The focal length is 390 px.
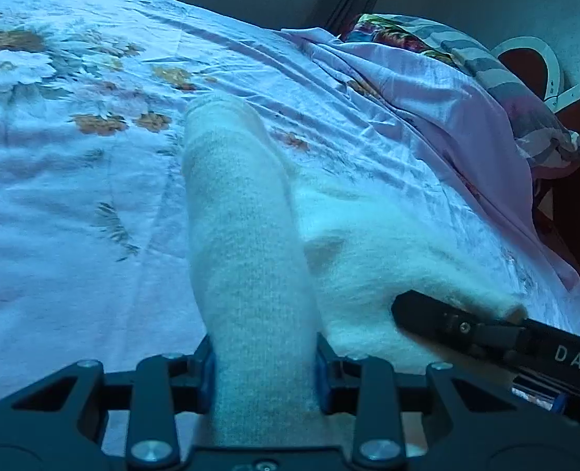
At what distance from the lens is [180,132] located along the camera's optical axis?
16.09 inches

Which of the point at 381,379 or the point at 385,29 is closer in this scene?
the point at 381,379

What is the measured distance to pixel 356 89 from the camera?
84.1 cm

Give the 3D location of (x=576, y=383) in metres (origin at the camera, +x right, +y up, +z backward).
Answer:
(0.112, -0.056, -0.112)

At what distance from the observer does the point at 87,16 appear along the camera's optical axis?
1.876 ft

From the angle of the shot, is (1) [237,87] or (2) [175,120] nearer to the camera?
(2) [175,120]

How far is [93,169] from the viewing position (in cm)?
30.3

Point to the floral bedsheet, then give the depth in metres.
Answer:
[17,187], 0.251 metres

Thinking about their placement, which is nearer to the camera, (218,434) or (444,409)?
(444,409)

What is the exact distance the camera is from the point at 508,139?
0.772m

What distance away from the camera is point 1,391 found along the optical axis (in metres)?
0.148

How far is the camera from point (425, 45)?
904 millimetres

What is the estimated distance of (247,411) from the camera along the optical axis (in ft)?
0.347

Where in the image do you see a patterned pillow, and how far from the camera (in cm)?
(459, 46), 90.7 cm

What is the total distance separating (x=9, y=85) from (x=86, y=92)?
0.095m

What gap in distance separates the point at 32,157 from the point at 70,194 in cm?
5.7

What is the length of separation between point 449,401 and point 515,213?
2.882 ft

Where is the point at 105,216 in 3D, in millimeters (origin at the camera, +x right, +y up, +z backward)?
(-143, 15, -277)

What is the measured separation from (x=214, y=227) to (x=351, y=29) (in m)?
1.096
